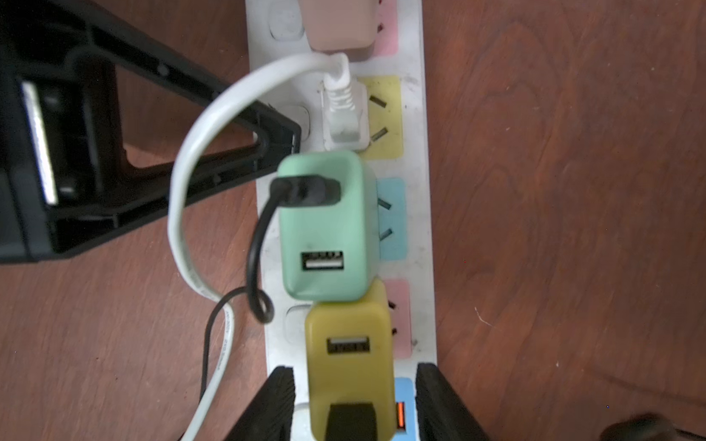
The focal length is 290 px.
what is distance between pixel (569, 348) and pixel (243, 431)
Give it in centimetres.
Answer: About 16.9 cm
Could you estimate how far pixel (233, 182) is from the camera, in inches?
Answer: About 4.3 in
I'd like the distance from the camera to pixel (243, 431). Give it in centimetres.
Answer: About 6.8 cm
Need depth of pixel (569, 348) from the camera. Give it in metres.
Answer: About 0.152 m
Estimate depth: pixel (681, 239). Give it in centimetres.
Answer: About 14.9 cm
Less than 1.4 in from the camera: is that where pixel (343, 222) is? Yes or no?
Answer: No
